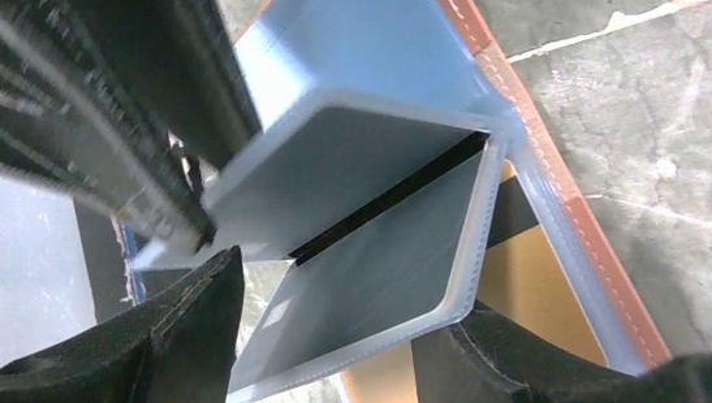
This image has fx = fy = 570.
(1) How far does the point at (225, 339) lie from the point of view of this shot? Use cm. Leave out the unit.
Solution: 12.5
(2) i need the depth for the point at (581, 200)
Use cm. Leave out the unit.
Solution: 13.6
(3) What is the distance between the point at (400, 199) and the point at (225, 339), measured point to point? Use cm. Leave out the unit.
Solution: 5.6
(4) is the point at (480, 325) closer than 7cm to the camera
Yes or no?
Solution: No
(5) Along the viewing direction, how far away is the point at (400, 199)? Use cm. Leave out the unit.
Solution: 14.9
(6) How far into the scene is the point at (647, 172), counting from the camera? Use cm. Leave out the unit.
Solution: 12.6
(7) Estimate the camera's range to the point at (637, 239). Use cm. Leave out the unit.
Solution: 12.9
